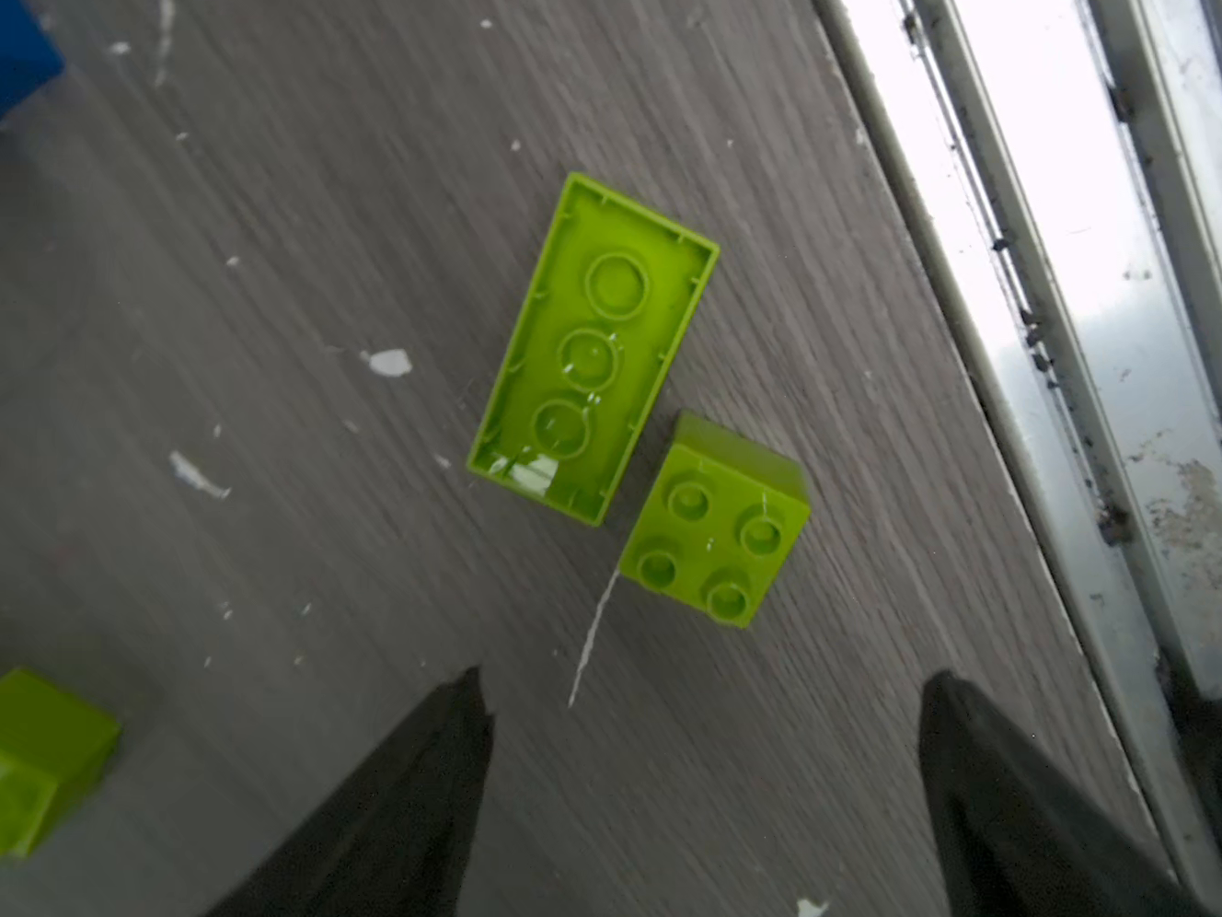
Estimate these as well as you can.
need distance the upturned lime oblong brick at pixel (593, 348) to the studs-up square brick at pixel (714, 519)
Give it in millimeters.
Measured in 3D, the distance from the upturned lime oblong brick at pixel (593, 348) to the studs-up square brick at pixel (714, 519) is 42 millimeters.
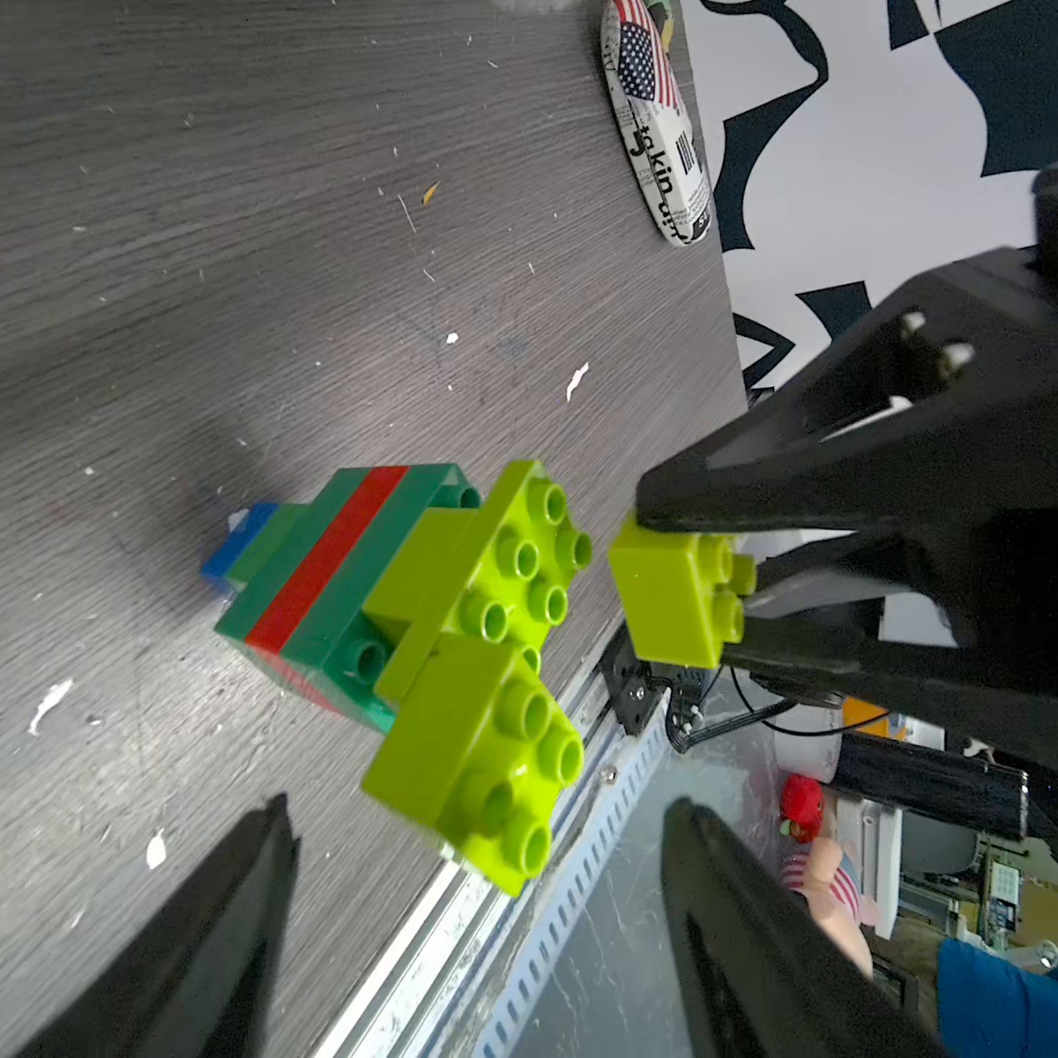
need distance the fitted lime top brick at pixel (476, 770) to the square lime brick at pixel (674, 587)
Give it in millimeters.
Measured in 3D, the distance from the fitted lime top brick at pixel (476, 770) to the square lime brick at pixel (674, 587) is 58 millimeters.
